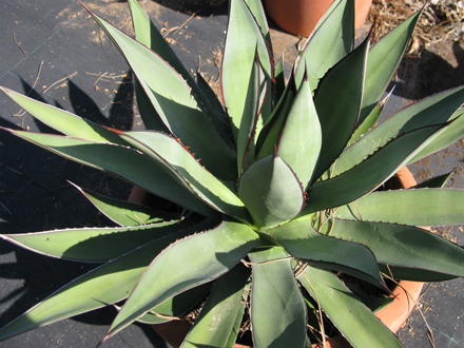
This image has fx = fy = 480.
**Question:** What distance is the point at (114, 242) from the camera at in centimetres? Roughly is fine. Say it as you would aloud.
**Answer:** Fifty-one centimetres

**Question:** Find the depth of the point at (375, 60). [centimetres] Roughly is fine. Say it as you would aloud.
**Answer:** Fifty-one centimetres

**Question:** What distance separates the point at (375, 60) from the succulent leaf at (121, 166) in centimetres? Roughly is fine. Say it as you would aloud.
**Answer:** Twenty-nine centimetres

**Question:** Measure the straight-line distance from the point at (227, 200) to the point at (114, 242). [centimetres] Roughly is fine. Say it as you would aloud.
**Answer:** Thirteen centimetres

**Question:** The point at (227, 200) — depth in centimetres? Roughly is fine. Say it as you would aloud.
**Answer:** Forty-nine centimetres

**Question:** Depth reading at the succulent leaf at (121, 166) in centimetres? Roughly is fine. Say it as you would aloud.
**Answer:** Forty-nine centimetres

